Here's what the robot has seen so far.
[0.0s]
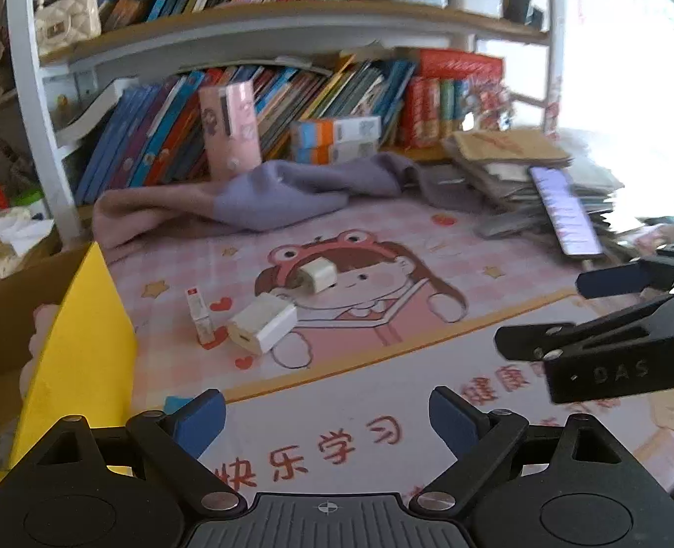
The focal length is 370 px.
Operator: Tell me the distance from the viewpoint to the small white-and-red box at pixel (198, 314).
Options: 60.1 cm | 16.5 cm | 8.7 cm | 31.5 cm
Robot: 31.5 cm
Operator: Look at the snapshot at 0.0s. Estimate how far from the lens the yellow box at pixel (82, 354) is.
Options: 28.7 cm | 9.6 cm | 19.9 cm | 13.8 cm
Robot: 19.9 cm
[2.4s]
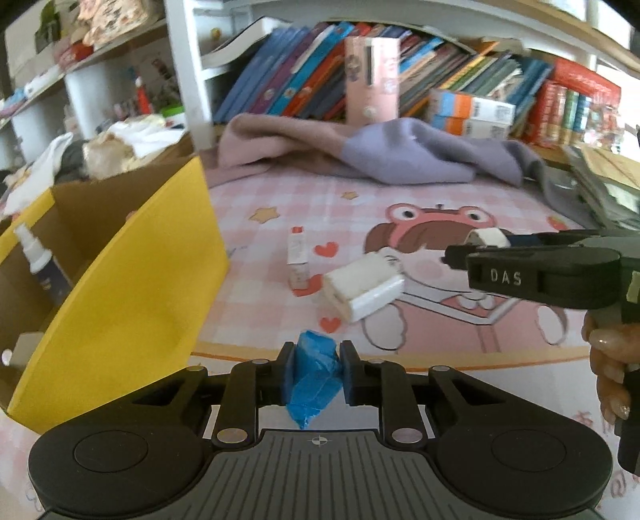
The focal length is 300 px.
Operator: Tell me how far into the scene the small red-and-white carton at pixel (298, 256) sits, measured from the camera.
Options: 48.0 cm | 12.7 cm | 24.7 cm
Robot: 24.7 cm
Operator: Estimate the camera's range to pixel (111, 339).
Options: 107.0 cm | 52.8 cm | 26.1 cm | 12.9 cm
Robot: 12.9 cm
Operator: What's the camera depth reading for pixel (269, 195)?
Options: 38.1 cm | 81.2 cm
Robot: 38.1 cm
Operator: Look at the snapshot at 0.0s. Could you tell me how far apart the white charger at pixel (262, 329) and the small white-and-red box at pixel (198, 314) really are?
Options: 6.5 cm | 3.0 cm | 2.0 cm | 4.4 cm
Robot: 6.5 cm
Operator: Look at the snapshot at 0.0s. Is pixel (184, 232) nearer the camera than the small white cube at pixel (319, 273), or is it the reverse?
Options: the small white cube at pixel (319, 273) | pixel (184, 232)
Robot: the small white cube at pixel (319, 273)
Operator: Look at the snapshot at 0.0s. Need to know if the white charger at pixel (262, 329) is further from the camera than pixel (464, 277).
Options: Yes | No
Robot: No
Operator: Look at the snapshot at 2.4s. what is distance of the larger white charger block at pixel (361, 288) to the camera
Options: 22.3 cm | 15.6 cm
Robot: 22.3 cm
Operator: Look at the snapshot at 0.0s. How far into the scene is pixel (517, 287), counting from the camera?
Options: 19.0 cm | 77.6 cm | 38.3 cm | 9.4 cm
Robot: 38.3 cm
